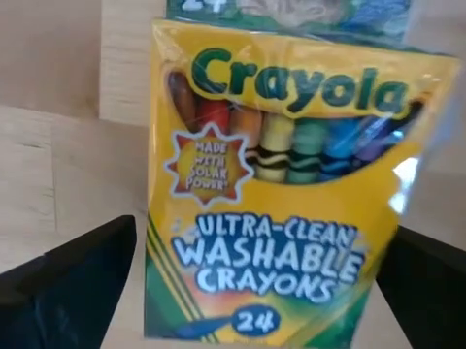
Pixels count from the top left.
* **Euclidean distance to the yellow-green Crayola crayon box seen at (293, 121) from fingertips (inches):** 1.9
